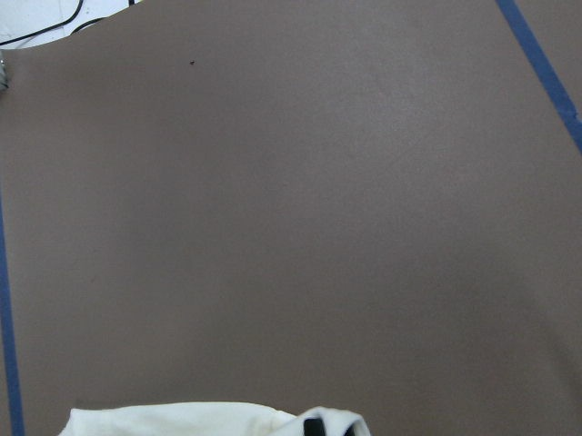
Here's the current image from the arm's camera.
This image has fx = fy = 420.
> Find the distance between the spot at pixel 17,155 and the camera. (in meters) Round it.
About 0.34 meters from the camera.
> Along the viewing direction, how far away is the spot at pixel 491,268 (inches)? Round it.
Around 9 inches.
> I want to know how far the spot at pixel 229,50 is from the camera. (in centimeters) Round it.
I'd say 32 centimeters.
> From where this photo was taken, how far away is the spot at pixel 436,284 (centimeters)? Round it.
It's 24 centimeters away.
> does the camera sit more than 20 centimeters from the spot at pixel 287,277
Yep
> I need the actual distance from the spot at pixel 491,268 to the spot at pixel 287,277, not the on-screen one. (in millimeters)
119 millimeters or so.
